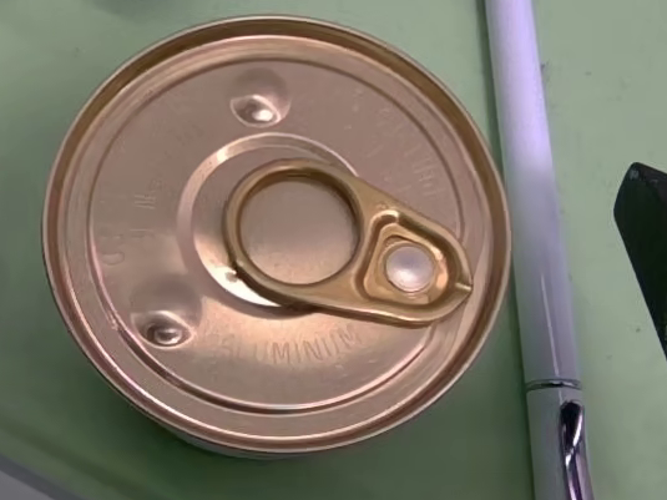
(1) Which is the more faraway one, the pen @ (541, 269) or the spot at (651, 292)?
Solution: the pen @ (541, 269)
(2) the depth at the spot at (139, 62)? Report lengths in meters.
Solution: ~0.119 m
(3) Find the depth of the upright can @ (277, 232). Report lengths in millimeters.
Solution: ~117 mm
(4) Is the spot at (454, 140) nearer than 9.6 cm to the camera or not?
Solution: no
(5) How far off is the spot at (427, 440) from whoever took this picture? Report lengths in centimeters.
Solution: ~14.5 cm
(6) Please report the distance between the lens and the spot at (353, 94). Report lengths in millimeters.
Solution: ~124 mm
